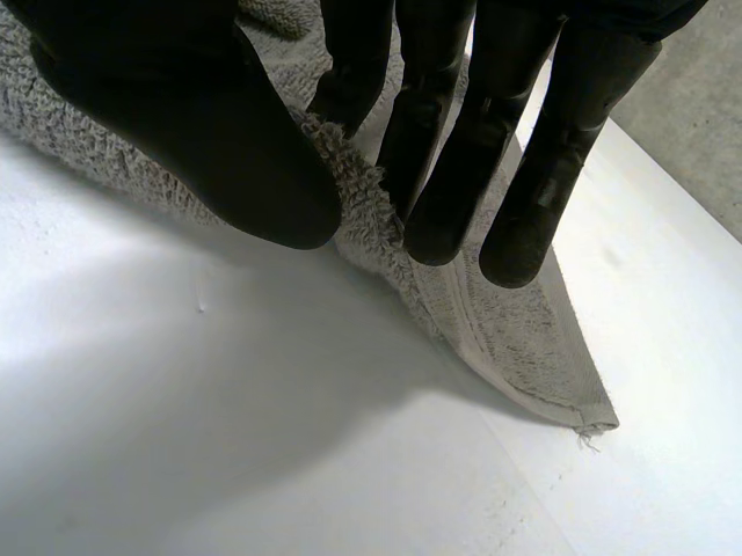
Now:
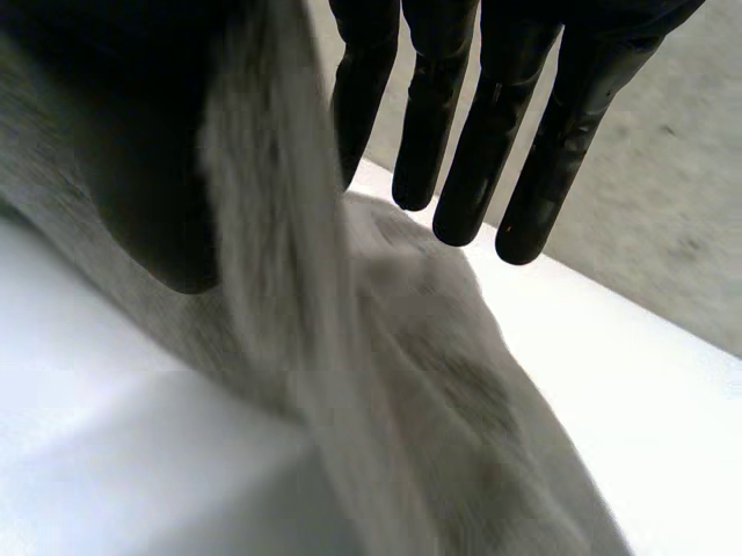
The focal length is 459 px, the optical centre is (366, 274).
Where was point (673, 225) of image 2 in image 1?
out of view
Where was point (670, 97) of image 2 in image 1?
out of view
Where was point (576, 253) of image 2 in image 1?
[674, 155]
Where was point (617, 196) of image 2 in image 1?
[736, 110]
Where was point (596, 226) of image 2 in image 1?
[703, 135]
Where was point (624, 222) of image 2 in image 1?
[731, 138]
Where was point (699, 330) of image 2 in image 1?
out of view
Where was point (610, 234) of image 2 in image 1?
[713, 145]
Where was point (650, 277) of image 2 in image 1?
[732, 192]
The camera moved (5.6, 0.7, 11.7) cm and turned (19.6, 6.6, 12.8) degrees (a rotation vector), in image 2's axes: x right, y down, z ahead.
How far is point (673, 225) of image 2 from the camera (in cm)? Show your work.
In image 1: out of view, so can't triangulate
Depth ≈ 45.7 cm
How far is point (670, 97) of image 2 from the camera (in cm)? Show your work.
In image 1: out of view, so can't triangulate
Depth ≈ 44.7 cm
